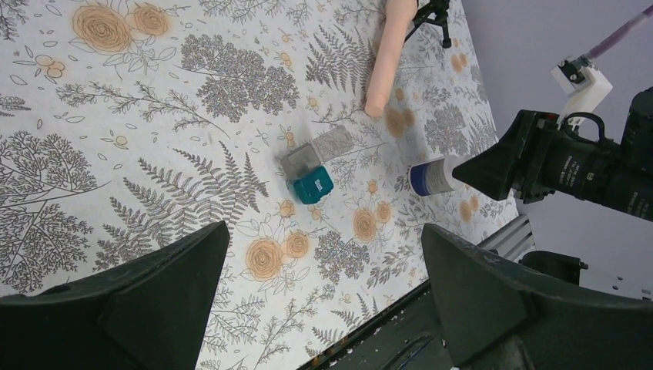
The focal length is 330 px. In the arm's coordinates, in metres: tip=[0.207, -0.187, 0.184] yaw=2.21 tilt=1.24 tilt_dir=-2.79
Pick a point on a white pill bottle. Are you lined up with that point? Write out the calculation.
White pill bottle: at (431, 180)
Where the gripper would land if lowered vertically: (193, 251)
Gap right in the picture ~ 0.299 m
Gap up in the picture ~ 0.109 m
Picture right, in the arm's axes = (cos(yaw), sin(yaw)) = (cos(2.21), sin(2.21)) = (-0.597, 0.803)
Picture up, in the arm's axes = (-sin(yaw), cos(yaw)) = (-0.803, -0.597)
Move = gap right * picture right + gap up * picture up = 0.299 * (-0.597, 0.803) + 0.109 * (-0.803, -0.597) = (-0.266, 0.175) m
Goal = tip + move = (0.207, -0.187) + (-0.266, 0.175) = (-0.059, -0.012) m
Distance to move = sqrt((-0.266)**2 + 0.175**2) = 0.318 m
Lined up (within 0.02 m)? 0.318 >= 0.02, so no
